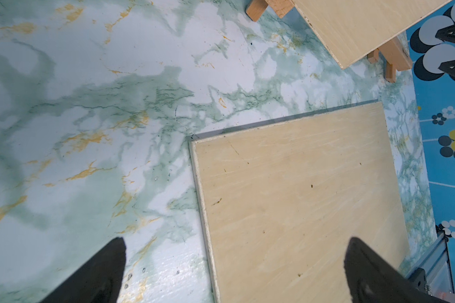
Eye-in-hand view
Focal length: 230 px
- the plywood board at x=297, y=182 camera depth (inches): 11.7
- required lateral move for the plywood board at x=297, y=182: right
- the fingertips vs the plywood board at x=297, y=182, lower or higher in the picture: lower
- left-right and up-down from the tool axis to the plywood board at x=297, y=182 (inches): right: 3.5 / down: 4.4
